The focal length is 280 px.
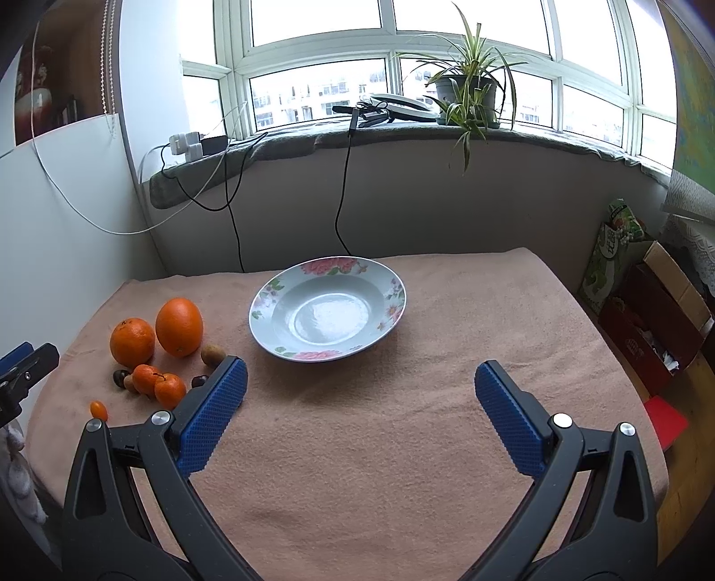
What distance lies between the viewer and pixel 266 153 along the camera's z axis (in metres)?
0.455

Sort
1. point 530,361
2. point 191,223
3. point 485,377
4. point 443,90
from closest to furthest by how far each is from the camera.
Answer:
point 485,377
point 530,361
point 443,90
point 191,223

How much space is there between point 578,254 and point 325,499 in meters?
0.798

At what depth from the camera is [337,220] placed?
1.740 feet

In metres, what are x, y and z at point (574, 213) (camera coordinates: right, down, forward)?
(0.535, -0.171, 0.516)

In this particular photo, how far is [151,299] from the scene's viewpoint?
1.292ft

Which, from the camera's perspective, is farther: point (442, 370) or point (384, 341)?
point (384, 341)

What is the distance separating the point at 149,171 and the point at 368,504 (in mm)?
769

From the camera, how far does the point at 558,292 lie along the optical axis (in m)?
0.310

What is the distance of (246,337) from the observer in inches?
12.20

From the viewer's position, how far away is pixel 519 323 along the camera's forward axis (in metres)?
0.282

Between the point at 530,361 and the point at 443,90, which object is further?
the point at 443,90

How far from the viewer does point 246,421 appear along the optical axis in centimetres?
21.3

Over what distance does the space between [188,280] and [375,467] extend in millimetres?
439

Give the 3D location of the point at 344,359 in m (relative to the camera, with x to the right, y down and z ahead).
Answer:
(-0.015, 0.077, 0.271)

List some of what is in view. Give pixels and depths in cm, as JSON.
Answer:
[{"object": "potted plant", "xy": [467, 94], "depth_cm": 32.7}, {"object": "fruits", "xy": [179, 326], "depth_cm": 26.6}]

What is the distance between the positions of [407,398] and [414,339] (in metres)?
0.076

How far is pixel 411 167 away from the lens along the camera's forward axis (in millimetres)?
479
